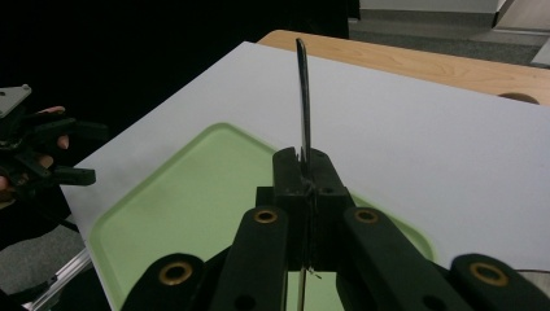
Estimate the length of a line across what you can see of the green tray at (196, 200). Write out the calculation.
Actual size ≈ 27.2 cm
Opposite edges: (103, 282), (266, 145)
Size in pixels = √((266 − 103)² + (282 − 145)²) = 213 px
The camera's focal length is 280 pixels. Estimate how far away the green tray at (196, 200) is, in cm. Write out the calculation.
Distance = focal length × actual size / size in pixels = 280 × 27.2 / 213 = 35.8 cm
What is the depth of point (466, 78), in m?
0.42
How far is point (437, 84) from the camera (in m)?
0.40
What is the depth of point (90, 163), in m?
0.53
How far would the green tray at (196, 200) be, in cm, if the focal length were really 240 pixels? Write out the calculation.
Distance = focal length × actual size / size in pixels = 240 × 27.2 / 213 = 30.6 cm
